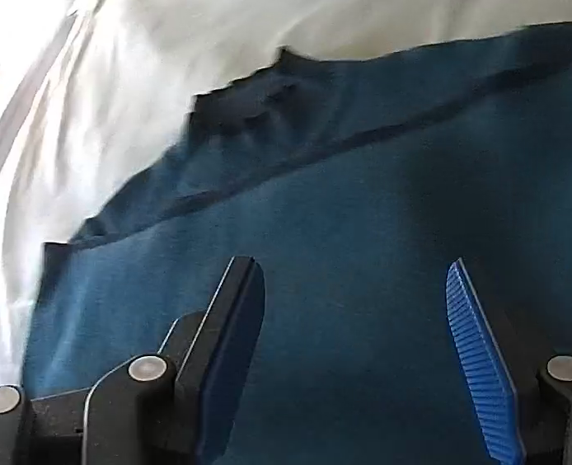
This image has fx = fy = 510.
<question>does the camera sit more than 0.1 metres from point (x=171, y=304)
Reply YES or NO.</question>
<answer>YES</answer>
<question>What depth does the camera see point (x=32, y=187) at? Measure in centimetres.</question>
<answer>61.9 centimetres</answer>
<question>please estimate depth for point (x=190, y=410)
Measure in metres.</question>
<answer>0.078 metres</answer>
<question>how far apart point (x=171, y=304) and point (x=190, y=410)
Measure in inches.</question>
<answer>8.7 inches</answer>
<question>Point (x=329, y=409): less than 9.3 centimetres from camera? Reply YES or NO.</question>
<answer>NO</answer>
